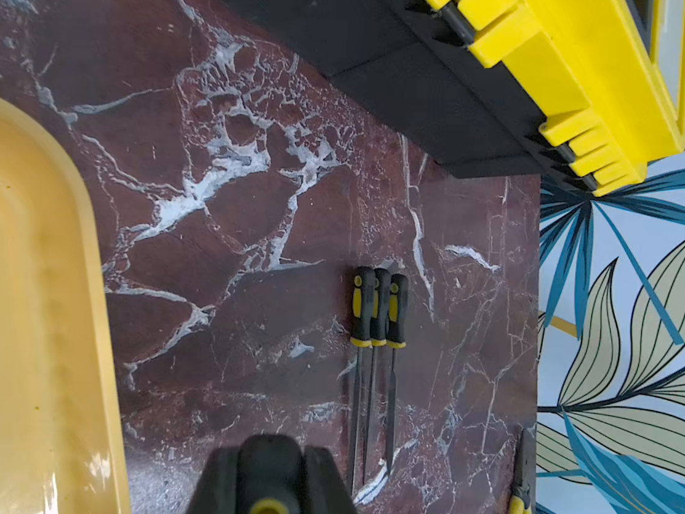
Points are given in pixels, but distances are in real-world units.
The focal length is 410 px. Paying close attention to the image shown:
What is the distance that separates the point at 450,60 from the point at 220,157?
0.493ft

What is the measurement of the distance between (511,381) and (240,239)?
458 millimetres

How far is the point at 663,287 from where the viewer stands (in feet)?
2.04

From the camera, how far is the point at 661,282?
0.62m

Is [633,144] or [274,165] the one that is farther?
[633,144]

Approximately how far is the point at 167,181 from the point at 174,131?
30 millimetres

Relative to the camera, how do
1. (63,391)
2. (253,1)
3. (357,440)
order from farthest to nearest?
(357,440), (253,1), (63,391)

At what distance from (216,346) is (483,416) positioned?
1.284 ft

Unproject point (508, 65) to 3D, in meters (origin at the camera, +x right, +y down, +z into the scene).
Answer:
(0.090, -0.102, 0.248)

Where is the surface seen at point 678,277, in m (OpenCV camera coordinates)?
(0.414, 0.020, 0.613)

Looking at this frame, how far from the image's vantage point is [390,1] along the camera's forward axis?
0.694ft

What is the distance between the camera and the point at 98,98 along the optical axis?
0.660 feet

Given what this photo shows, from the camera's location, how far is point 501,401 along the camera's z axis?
581 millimetres

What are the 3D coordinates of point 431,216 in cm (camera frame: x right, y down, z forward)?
(8.7, -4.1, 45.0)

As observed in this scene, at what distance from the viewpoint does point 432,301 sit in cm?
45.7

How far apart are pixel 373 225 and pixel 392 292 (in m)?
0.06

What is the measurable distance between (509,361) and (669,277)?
0.23m

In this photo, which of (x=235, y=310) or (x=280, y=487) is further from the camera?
(x=235, y=310)

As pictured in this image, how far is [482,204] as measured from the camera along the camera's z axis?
530mm

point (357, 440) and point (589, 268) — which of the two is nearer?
point (357, 440)

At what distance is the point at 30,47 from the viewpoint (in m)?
0.18

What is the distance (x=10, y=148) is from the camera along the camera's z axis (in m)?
0.14

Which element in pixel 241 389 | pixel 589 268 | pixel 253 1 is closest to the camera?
pixel 253 1
